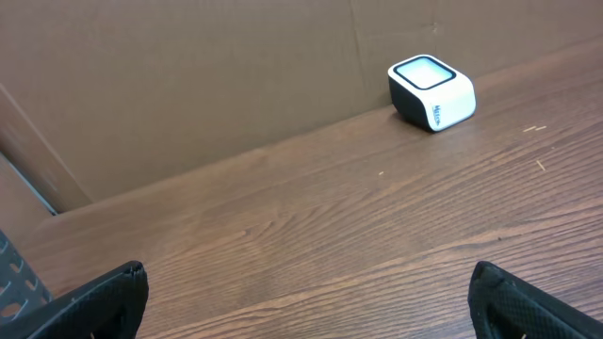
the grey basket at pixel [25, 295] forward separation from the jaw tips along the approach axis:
11 centimeters
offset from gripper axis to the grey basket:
24 centimeters left; 14 centimeters down
